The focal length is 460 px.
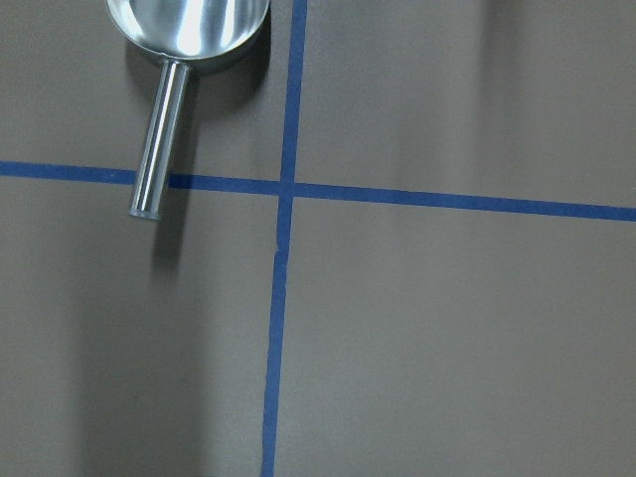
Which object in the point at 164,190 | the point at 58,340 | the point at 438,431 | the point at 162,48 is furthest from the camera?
the point at 438,431

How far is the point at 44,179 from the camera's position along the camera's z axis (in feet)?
1.012

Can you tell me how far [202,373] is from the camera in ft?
1.049

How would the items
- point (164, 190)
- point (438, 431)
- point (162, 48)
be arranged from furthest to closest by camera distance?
point (438, 431) > point (162, 48) > point (164, 190)

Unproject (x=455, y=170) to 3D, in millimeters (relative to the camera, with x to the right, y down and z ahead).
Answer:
(98, -48, 331)

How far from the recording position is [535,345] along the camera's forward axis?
0.339 m

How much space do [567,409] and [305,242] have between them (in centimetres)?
23.2

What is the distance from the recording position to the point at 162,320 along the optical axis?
0.317 m

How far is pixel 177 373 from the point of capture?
318 millimetres

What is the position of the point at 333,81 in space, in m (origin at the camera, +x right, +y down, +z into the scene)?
(0.010, -0.109, 0.323)

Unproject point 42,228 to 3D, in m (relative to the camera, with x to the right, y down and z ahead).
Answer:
(-0.187, -0.006, 0.309)

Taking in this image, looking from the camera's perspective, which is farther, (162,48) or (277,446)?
(277,446)

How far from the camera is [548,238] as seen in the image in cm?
33.8

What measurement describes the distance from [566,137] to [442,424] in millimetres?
229

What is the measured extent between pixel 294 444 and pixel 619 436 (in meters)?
0.245

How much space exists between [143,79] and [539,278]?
314 millimetres

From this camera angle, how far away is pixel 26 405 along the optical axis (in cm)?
31.0

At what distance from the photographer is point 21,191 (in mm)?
308

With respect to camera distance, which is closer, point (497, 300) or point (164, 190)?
point (164, 190)

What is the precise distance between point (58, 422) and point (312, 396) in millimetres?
174

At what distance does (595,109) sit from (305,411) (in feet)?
1.004

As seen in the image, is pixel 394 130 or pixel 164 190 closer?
pixel 164 190

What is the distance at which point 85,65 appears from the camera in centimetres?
30.9
